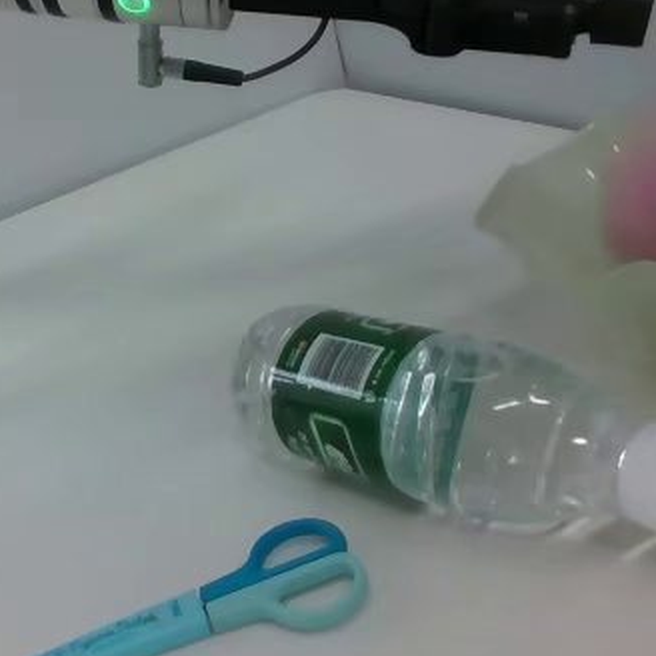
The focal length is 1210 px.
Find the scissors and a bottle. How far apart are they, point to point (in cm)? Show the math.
Scissors: pixel (251, 595), depth ≈ 40.7 cm
Bottle: pixel (477, 429), depth ≈ 39.5 cm
Offset across the image ≈ 9.2 cm
Depth offset = 40.7 - 39.5 = 1.2 cm
Total distance = √(offset across the image² + depth offset²) = √(9.2² + 1.2²) = 9.3 cm
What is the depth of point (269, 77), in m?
0.962
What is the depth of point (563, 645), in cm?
35.9
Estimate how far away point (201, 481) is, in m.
0.497
